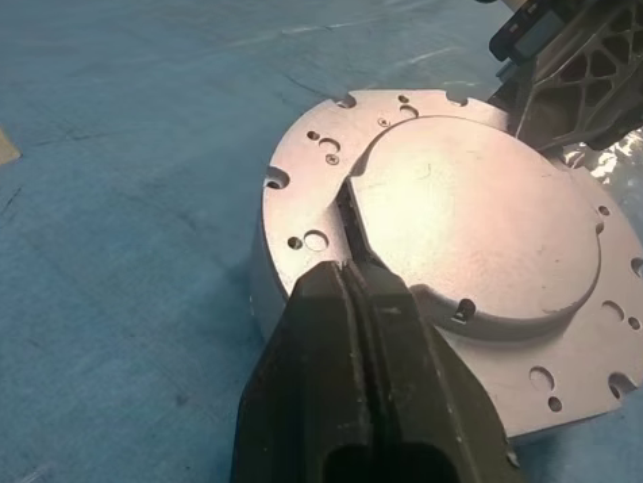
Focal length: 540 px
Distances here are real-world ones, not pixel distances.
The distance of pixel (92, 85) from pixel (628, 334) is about 21.6 cm.
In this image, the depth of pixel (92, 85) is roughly 22.4 cm.
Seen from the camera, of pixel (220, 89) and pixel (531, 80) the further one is pixel (220, 89).
